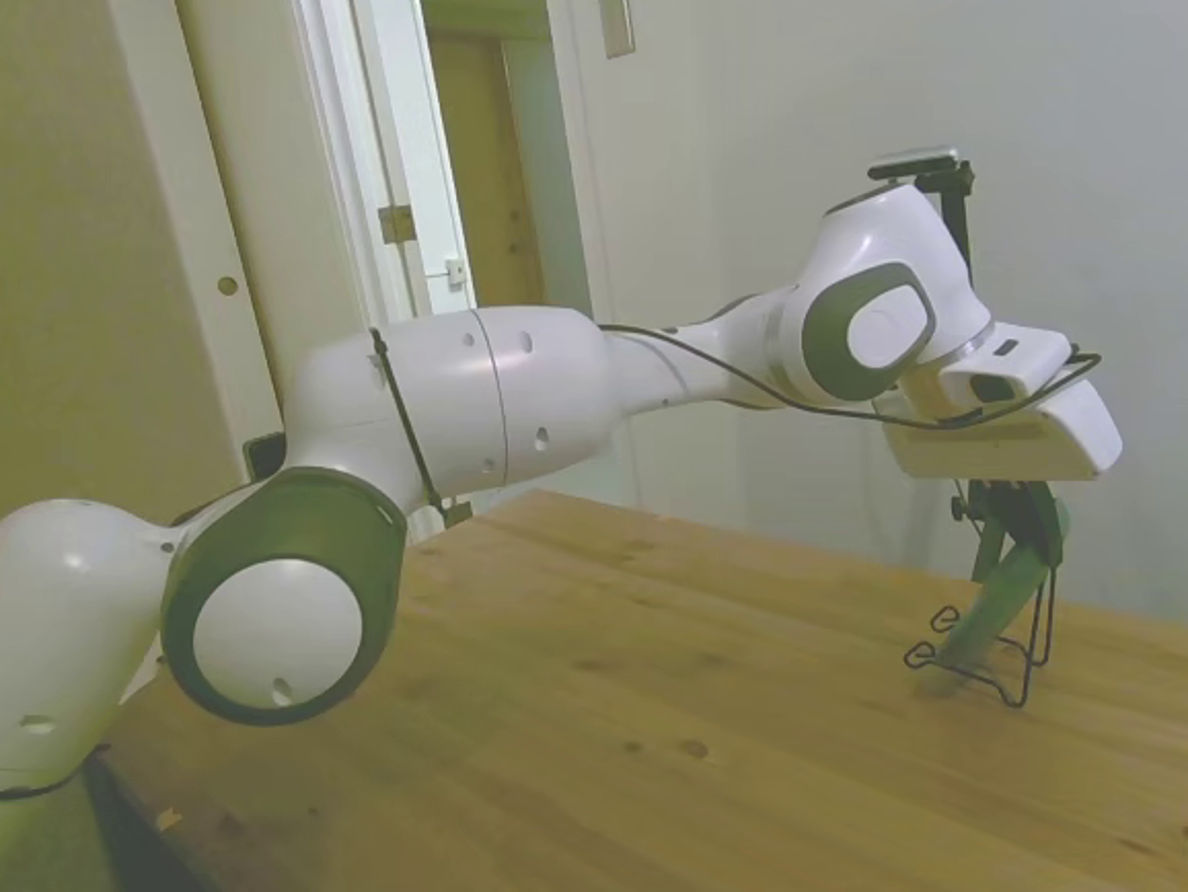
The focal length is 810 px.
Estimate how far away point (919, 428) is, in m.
0.688
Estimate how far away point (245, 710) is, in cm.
36.1
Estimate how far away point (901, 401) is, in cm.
69.6
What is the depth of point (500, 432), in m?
0.466
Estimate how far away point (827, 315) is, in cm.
54.1
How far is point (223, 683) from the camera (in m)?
0.354
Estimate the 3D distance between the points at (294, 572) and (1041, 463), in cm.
50.9
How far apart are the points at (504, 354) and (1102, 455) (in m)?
0.413
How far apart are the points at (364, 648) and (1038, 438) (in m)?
0.474
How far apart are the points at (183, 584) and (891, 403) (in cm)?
54.7
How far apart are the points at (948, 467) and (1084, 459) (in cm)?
13.0
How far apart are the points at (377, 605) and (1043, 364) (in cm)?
45.5
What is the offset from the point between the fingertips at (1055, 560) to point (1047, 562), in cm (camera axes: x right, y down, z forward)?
-1.1, 0.0, -0.8
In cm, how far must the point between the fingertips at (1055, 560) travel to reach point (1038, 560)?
1.5
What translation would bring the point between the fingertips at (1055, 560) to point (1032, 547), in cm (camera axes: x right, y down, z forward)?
-2.1, -1.1, -0.4
